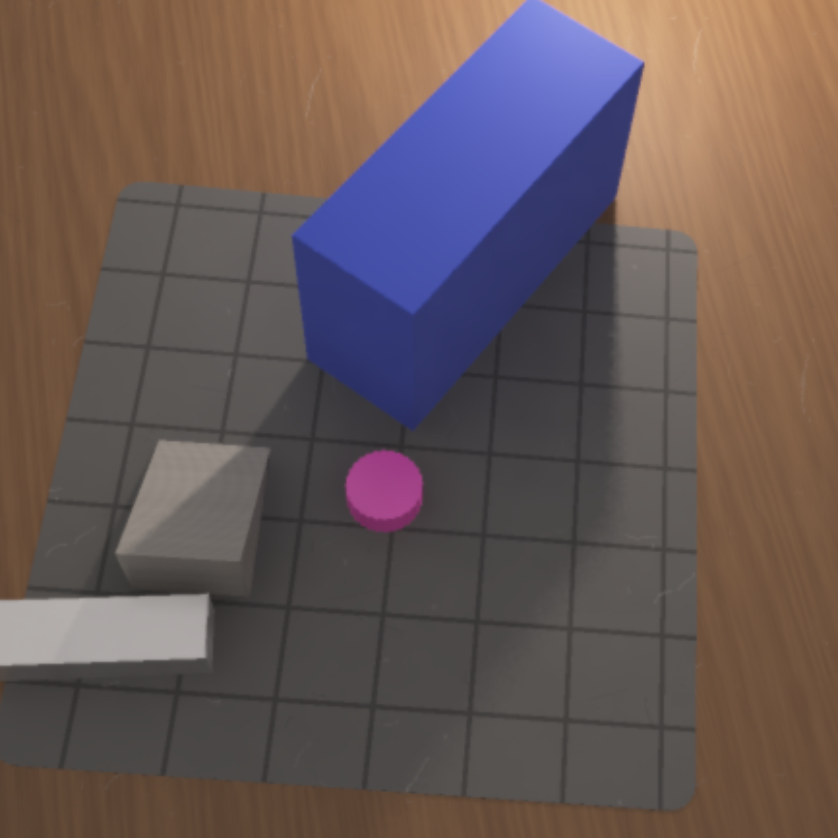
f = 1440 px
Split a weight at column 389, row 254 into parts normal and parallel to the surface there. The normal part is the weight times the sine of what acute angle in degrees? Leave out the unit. 90
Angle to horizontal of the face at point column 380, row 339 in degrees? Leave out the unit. 90
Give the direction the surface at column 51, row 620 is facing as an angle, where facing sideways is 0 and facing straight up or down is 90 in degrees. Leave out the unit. 90
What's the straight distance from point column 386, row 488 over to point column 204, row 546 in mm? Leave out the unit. 119
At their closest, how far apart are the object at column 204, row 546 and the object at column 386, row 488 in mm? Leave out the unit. 51
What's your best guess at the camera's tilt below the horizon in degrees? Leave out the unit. 63
